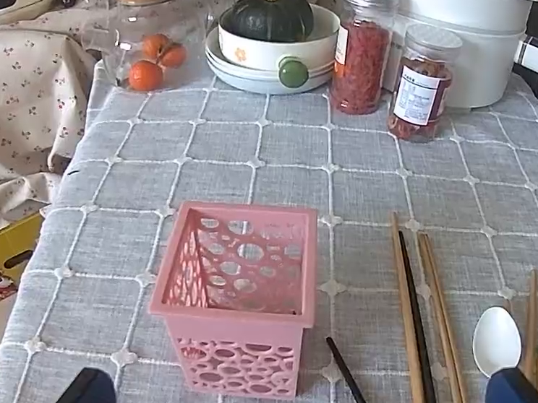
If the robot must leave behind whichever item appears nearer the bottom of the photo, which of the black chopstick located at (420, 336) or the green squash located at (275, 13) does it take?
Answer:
the green squash
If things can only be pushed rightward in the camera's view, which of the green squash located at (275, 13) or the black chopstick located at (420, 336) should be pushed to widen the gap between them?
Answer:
the black chopstick
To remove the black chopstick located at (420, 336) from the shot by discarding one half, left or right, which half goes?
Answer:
right
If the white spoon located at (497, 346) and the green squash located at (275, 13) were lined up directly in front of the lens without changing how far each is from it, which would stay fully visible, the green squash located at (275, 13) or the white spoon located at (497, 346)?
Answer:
the white spoon
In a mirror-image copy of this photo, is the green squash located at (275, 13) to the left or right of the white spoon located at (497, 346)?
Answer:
right
